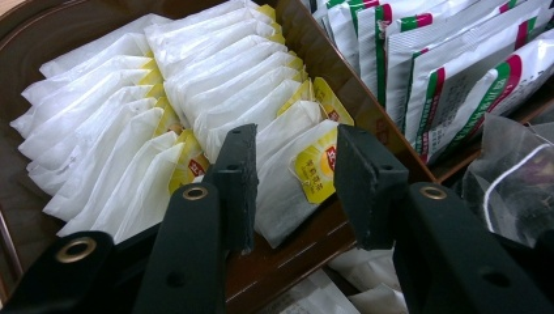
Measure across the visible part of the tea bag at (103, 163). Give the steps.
True span ≈ 5.1 cm
Edge pixels: (58, 217), (150, 109)
Span in pixels = √((150 - 58)² + (217 - 109)²) = 142 px
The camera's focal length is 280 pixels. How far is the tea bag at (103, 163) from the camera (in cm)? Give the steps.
Depth = focal length · true span / span in pixels = 280 · 5.1 / 142 = 10.1 cm
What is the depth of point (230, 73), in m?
0.12
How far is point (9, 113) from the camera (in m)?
0.10
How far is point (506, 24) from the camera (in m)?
0.12
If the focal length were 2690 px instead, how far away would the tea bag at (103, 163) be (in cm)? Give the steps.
Depth = focal length · true span / span in pixels = 2690 · 5.1 / 142 = 96.6 cm
